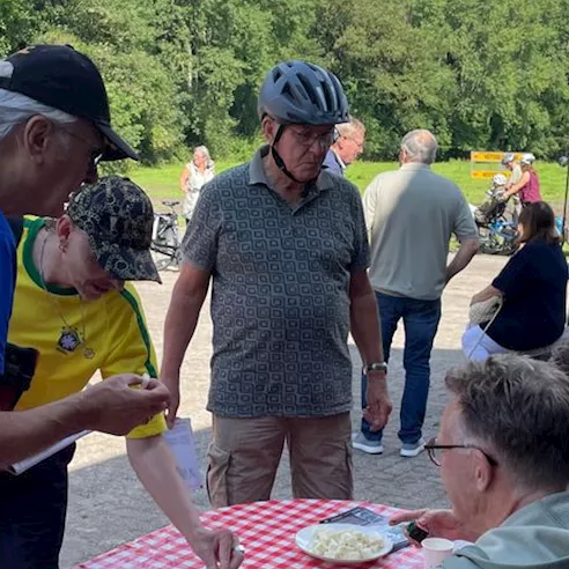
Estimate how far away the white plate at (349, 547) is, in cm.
274.2
